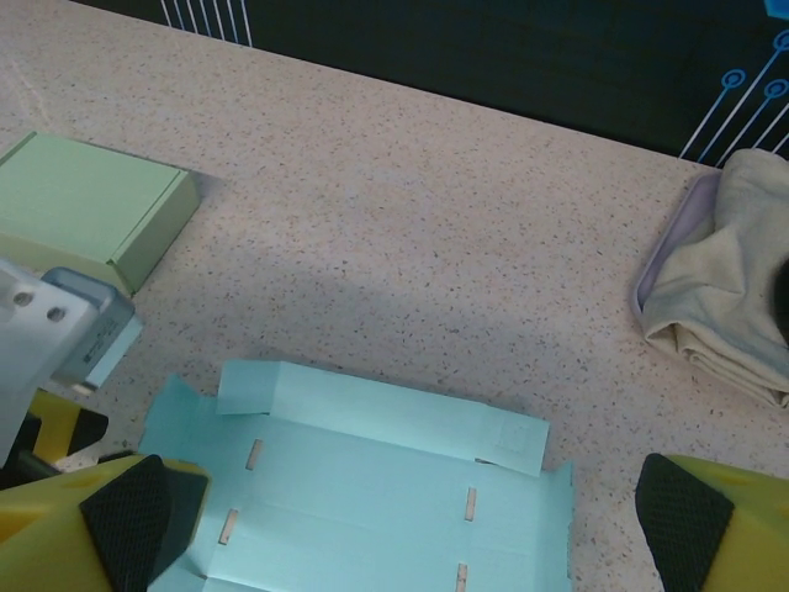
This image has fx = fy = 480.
(1) does the cloth @ (727,284) fall within 50 cm of gripper tips
Answer yes or no.
Solution: Yes
